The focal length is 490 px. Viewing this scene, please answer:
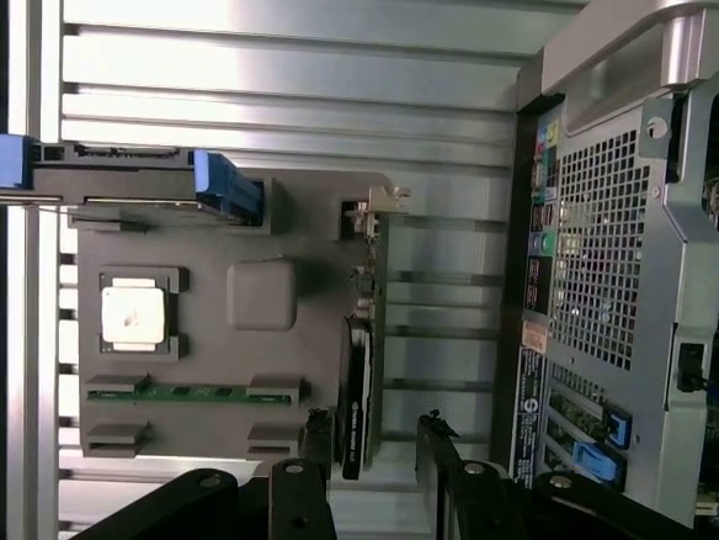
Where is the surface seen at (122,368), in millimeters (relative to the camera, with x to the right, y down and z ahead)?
(-168, 70, 338)

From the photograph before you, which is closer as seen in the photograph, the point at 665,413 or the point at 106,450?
the point at 665,413

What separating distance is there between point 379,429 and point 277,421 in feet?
0.247

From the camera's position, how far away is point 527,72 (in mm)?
326

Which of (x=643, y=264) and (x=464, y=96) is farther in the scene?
(x=464, y=96)

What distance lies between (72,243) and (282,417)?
19.5cm

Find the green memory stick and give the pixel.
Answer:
(188, 395)

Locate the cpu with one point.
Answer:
(133, 317)

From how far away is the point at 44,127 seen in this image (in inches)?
13.24

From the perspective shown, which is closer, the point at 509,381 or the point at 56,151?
the point at 56,151

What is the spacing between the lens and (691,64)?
19.1 cm

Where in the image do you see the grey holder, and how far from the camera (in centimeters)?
(207, 245), 34.1 centimeters

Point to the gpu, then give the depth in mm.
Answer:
(355, 395), 274 mm

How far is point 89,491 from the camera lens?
1.155ft

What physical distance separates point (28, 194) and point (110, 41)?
20.1cm

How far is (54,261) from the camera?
1.117 ft

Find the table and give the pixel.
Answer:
(269,68)

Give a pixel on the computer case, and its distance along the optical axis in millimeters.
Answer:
(601, 250), 248 millimeters

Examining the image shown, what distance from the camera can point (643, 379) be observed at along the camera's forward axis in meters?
0.206

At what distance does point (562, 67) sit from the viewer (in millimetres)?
272

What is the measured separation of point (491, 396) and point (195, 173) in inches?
10.68

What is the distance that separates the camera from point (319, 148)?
0.348m

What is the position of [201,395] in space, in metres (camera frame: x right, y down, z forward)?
(-0.108, 0.086, 0.328)
